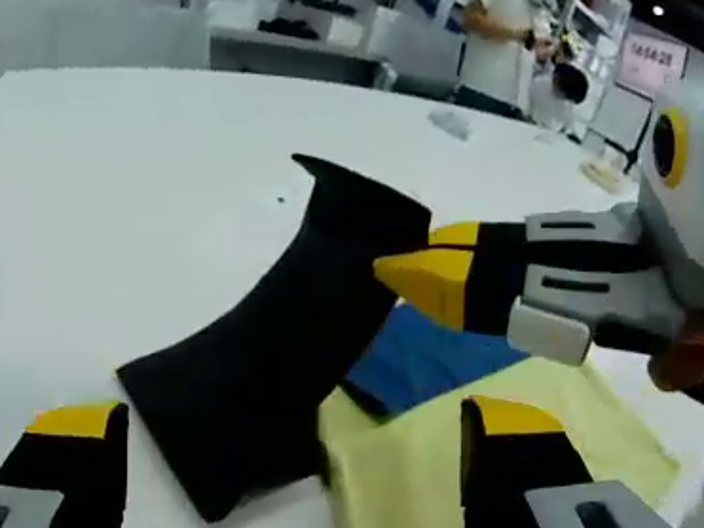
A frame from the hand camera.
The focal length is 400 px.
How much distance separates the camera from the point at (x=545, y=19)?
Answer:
approximately 55.7 inches
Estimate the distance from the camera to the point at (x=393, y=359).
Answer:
approximately 12.9 inches
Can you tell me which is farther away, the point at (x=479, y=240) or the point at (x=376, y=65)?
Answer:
the point at (x=376, y=65)
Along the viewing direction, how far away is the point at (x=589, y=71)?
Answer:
approximately 142.8 inches
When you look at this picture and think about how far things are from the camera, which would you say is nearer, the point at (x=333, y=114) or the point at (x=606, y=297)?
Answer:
the point at (x=606, y=297)
